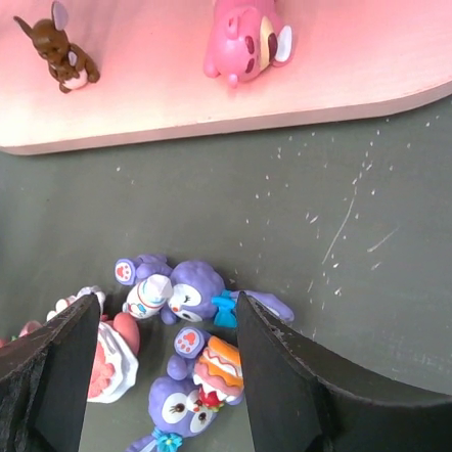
how far do I still have to push forward to be even with the pink figurine located at x=250, y=35
Answer in m.
Answer:
0.119 meters
Say whether the pink figurine located at x=250, y=35 is left of the gripper. (yes/no)
Answer:
no
Sideways adjustment for the purple bunny figurine located at x=179, y=414? Answer in m.
Answer:
right: 0.004 meters
Teleop check — nudging the hand 0.07 meters forward, would it still be short of the brown figurine located at x=72, y=66? (yes/no)
Answer:
yes
am i left of the brown figurine located at x=72, y=66
(yes/no)
Answer:
no
